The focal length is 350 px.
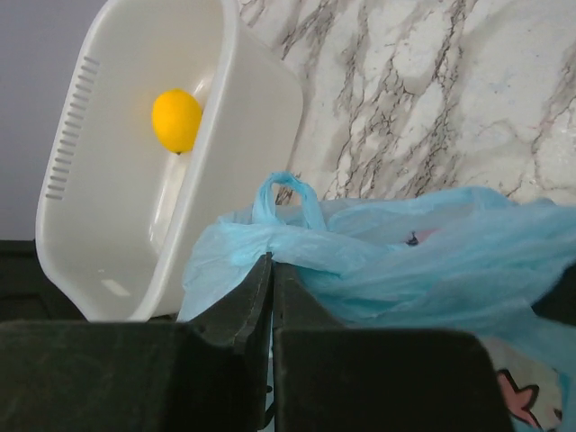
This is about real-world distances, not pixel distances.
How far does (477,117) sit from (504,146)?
34 millimetres

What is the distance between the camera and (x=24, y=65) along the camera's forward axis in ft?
1.497

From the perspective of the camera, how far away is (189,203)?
27.1 cm

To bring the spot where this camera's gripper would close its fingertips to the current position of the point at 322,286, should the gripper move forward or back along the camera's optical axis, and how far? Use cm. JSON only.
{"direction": "back", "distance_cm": 2.1}

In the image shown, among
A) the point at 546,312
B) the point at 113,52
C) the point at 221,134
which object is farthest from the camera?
the point at 113,52

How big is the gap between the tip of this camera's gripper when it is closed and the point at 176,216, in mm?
152

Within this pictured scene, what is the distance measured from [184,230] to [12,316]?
0.233 meters

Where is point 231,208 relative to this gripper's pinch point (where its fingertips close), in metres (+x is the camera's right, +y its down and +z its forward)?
(-0.050, -0.030, 0.188)

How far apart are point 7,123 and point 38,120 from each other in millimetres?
36

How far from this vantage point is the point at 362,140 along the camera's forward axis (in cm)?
35.7

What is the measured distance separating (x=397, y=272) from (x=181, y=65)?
1.501ft

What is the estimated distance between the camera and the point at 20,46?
443 millimetres

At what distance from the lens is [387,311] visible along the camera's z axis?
123 millimetres

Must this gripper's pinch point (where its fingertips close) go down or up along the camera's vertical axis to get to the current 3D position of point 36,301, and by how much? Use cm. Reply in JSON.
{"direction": "down", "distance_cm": 6.9}

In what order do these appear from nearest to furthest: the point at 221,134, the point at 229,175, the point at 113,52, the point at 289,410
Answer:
1. the point at 289,410
2. the point at 221,134
3. the point at 229,175
4. the point at 113,52

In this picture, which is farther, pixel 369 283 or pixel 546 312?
pixel 369 283

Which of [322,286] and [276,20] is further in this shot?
[276,20]

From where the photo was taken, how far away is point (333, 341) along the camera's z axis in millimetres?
32

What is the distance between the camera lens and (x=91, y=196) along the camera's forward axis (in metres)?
0.470

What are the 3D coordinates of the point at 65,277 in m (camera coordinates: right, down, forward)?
(-0.257, 0.066, 0.399)

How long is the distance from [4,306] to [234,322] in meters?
0.406

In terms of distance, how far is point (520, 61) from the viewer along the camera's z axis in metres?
0.283

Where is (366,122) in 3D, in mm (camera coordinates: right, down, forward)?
(77, -99, 357)

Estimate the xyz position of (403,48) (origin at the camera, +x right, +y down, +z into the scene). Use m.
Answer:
(0.111, -0.169, 0.344)

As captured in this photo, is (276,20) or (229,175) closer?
(229,175)

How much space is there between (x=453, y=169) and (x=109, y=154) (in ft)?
1.391

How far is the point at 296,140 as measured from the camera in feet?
1.329
